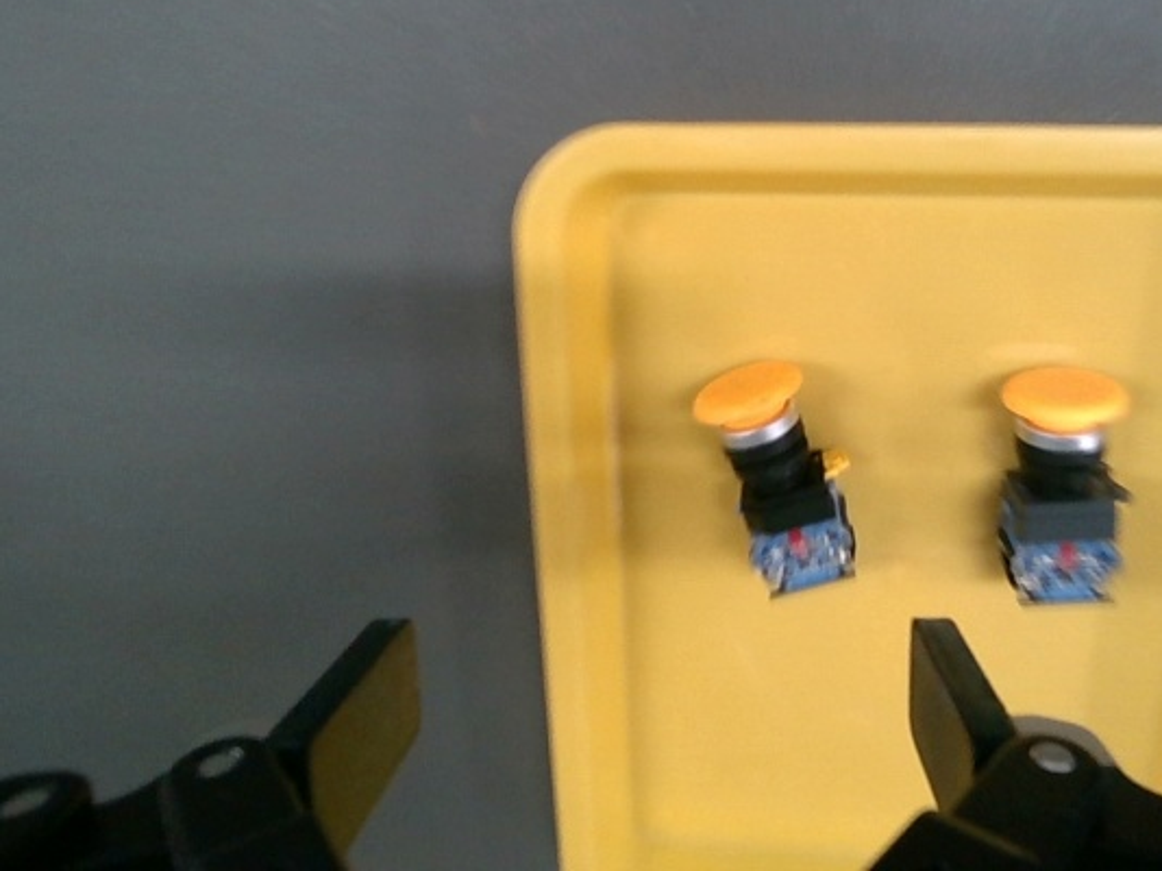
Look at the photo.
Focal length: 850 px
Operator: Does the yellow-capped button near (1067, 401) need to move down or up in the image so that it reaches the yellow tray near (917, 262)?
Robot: Up
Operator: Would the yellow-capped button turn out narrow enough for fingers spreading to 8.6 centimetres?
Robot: Yep
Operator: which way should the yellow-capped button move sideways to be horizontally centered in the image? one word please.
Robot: Left
